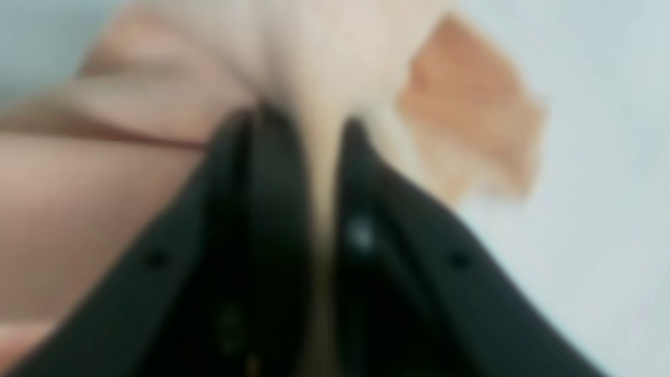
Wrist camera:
how far away is the surface at column 130, row 368 from the camera in this shot
A: 3.5 centimetres
B: 6.6 centimetres
C: 1.9 centimetres
=> B: 6.6 centimetres
Say the depth of the surface at column 665, row 133.
A: 45.5 centimetres
B: 30.3 centimetres
=> B: 30.3 centimetres
Give me the range from the camera to the surface at column 499, row 339.
A: 3.6 centimetres
B: 1.9 centimetres
C: 1.0 centimetres
D: 6.9 centimetres
=> D: 6.9 centimetres
Using depth, how far is the surface at column 549, row 376 from the surface at column 130, row 368?
A: 4.0 centimetres
B: 8.4 centimetres
C: 1.9 centimetres
D: 0.9 centimetres
=> A: 4.0 centimetres
Give me the range from the camera to the surface at column 549, row 376.
A: 12.5 centimetres
B: 6.5 centimetres
C: 3.4 centimetres
=> B: 6.5 centimetres
distance from the surface at column 499, row 339 to the surface at column 665, row 133?
A: 26.8 centimetres
B: 5.7 centimetres
C: 9.5 centimetres
D: 16.0 centimetres
=> A: 26.8 centimetres
